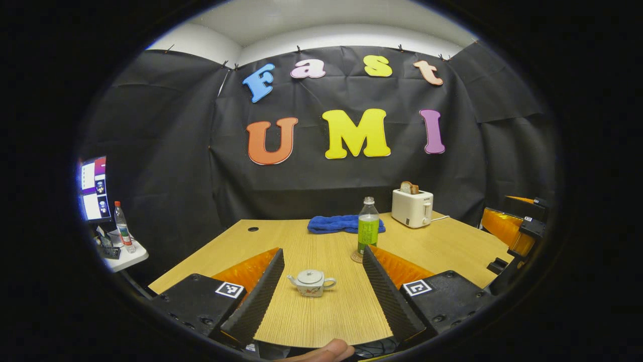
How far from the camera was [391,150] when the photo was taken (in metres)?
0.753

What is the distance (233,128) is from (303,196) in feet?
2.102

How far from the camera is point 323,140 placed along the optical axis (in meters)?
0.798

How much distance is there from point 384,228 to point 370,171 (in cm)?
33.0

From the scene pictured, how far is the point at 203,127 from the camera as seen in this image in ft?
2.424

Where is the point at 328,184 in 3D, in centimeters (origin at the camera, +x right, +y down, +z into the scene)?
(3.9, -0.4, 79.4)

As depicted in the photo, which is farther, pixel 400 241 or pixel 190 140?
pixel 190 140

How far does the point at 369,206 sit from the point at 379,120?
0.594m

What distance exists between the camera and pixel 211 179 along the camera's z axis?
2.667 feet

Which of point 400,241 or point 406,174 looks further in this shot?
point 406,174

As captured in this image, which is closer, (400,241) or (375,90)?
(400,241)

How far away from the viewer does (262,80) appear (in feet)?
2.702

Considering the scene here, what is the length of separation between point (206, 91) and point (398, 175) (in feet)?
4.394

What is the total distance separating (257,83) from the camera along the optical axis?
32.64 inches

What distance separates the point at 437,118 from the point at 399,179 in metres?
0.492

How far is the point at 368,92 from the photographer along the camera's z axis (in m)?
0.744

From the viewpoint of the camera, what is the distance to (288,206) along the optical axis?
0.826 m

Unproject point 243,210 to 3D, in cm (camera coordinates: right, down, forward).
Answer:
(-45.1, 17.0, 85.9)

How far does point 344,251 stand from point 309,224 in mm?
231

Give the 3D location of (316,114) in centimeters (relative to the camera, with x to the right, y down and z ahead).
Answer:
(-2.0, -43.2, 79.7)

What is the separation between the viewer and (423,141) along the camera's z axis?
0.705 m
